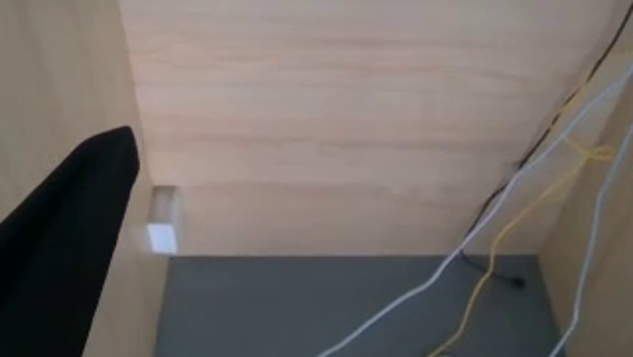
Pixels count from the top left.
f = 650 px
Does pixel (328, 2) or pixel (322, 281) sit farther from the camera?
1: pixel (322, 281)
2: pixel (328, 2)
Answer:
1
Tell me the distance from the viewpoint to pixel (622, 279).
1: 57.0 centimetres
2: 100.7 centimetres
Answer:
2
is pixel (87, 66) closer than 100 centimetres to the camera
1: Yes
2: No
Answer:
1
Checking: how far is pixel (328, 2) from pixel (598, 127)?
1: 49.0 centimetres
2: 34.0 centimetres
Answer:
1
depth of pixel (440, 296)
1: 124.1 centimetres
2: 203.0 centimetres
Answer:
1
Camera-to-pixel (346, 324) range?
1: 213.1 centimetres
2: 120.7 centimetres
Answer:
2
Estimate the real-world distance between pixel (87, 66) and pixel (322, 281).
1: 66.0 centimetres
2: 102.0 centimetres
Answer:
1
